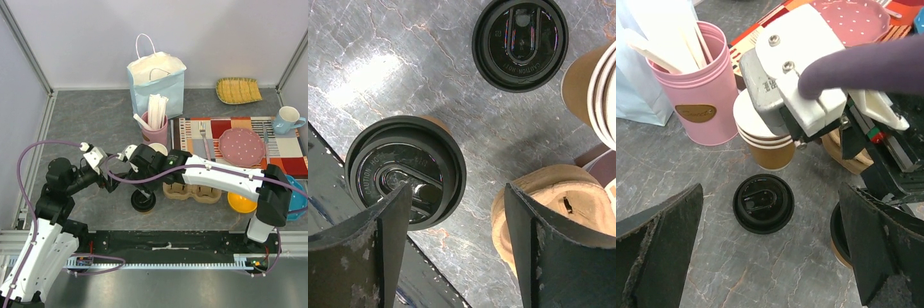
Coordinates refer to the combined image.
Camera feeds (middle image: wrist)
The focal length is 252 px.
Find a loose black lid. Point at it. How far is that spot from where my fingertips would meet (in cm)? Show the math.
Where the fingertips would meet: at (458, 189), depth: about 14.9 cm
Loose black lid: at (519, 43), depth: about 22.3 cm
Ahead = object depth - fingertip depth = 22.3 - 14.9 = 7.4 cm
Right of the fingertips: about 5.4 cm
Down from the fingertips: about -12.0 cm
Straight-line distance = sqrt(ahead^2 + right^2 + down^2) = sqrt(7.4^2 + 5.4^2 + (-12.0)^2) = 15.1 cm
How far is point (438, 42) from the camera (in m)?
0.239
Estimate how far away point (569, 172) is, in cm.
21.6
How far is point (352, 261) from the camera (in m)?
0.069
